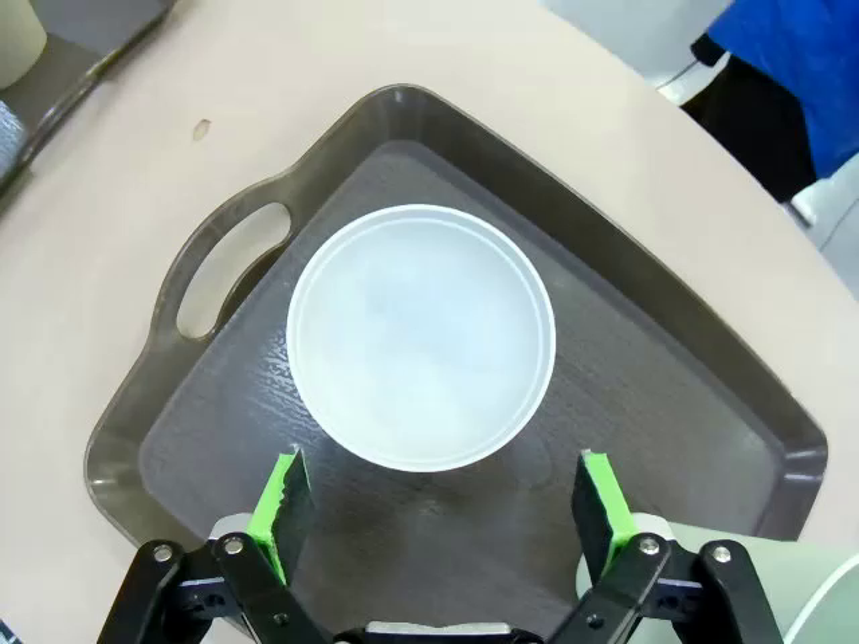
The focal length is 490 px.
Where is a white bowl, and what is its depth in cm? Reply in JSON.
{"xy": [418, 334], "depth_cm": 24.5}
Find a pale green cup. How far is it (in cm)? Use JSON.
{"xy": [800, 591], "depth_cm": 9.8}
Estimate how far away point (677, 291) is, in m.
0.257
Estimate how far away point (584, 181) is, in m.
0.288
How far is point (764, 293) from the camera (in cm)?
29.7
